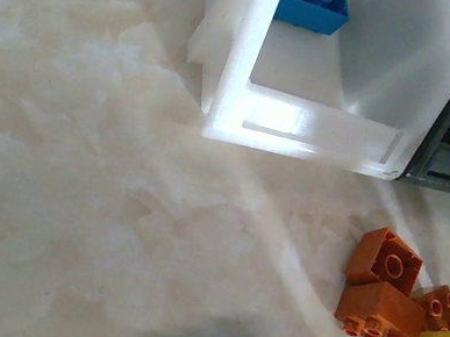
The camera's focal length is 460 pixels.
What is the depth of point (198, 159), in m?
0.23
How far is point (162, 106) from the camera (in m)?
0.23
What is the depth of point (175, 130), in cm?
22.9
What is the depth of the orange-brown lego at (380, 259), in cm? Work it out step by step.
Physical size ≈ 3.7 cm
Edge pixels: (356, 250), (418, 275)
Size in pixels = √((418 - 356)² + (275 - 250)²) = 67 px
Distance from the camera = focal length · physical size / size in pixels = 460 · 3.7 / 67 = 25.4 cm
